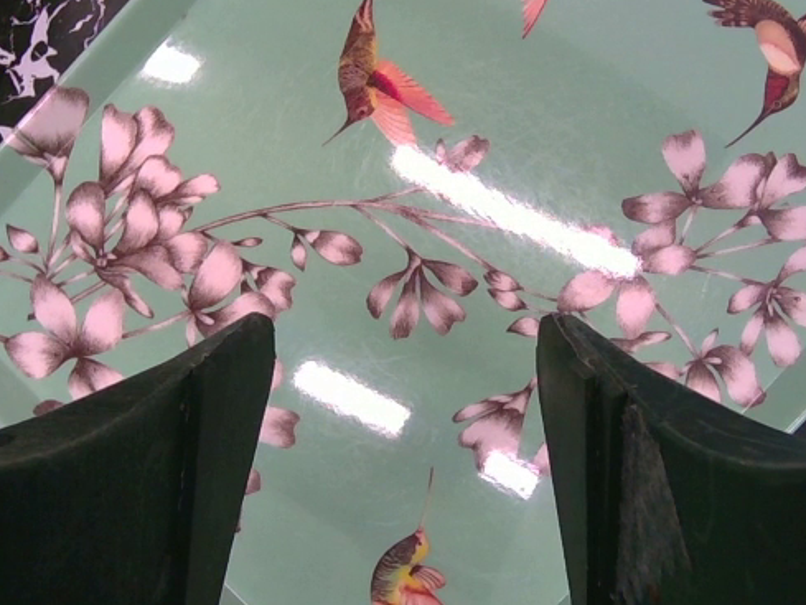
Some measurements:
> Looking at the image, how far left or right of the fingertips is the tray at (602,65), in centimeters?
Right 7.7 centimeters
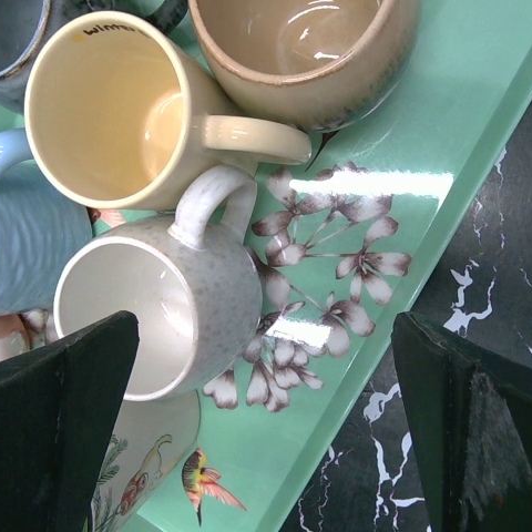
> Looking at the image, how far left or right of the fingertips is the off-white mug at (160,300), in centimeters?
Left 7.2 centimeters
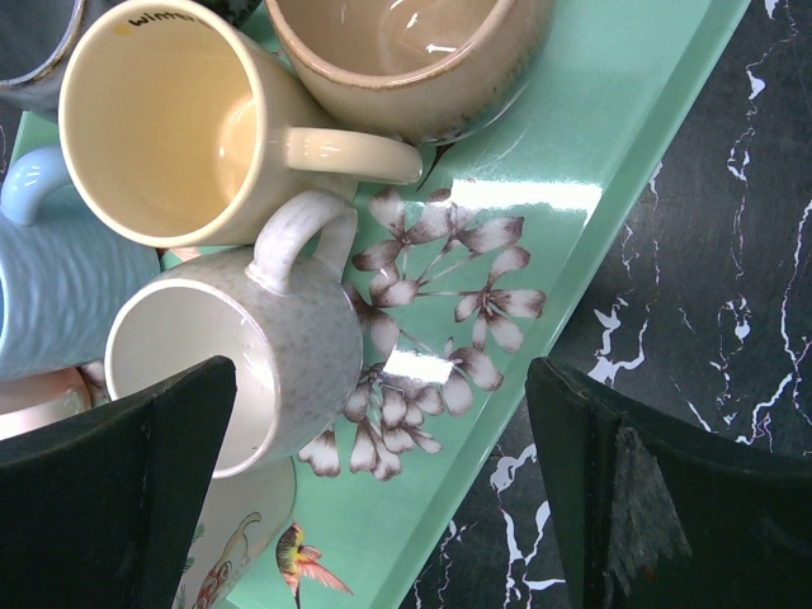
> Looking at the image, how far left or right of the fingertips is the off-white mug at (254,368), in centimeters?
Left 7.2 centimeters
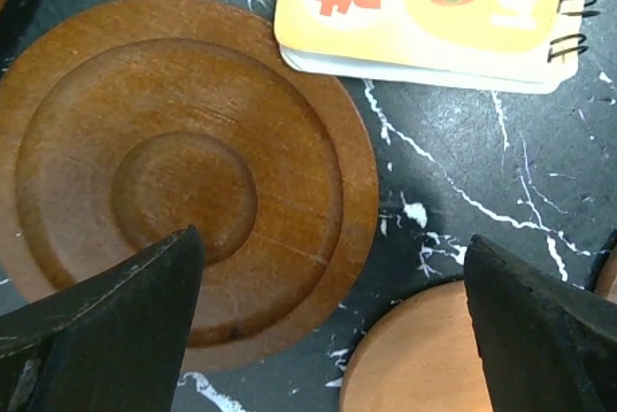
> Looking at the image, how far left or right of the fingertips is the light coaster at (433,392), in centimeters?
Right 3.5 centimeters
